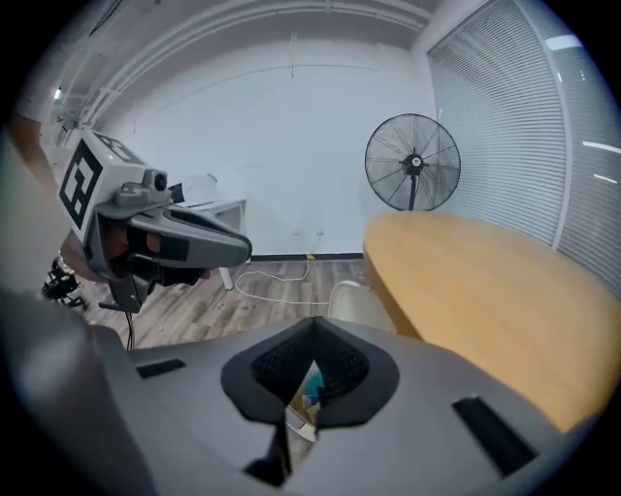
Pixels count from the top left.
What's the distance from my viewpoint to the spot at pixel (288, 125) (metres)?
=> 1.240
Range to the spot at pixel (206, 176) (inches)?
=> 44.7
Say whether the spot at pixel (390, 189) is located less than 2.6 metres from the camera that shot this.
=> Yes
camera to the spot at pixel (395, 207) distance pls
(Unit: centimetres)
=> 118.4
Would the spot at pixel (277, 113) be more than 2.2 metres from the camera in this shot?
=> No
